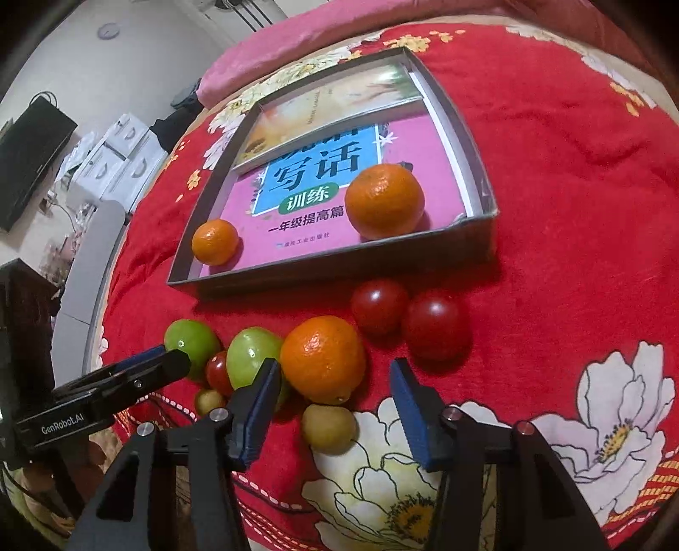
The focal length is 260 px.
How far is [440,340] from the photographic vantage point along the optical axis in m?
0.10

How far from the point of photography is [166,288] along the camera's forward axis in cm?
23.7

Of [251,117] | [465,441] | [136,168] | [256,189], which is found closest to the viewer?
[465,441]

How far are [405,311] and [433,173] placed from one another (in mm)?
96

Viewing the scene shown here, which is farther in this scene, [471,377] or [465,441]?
[471,377]

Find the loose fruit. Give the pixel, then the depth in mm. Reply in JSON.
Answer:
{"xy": [323, 358], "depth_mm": 110}

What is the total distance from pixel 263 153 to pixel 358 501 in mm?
287

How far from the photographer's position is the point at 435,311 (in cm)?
10.0

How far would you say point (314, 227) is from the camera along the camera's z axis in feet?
0.55

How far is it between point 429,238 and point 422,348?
46 millimetres

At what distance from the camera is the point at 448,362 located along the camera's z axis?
108 mm

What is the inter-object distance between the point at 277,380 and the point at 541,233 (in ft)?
0.48

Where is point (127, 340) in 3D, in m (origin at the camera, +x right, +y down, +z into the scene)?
(-0.266, 0.056, 0.249)

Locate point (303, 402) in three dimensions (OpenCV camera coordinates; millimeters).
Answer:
(-19, 59, 136)

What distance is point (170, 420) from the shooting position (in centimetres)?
17.3

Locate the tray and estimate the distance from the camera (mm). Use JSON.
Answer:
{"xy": [340, 271], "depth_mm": 133}

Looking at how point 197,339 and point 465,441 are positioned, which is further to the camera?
point 197,339

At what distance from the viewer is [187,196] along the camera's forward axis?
0.960 ft

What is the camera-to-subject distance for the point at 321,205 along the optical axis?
174 mm
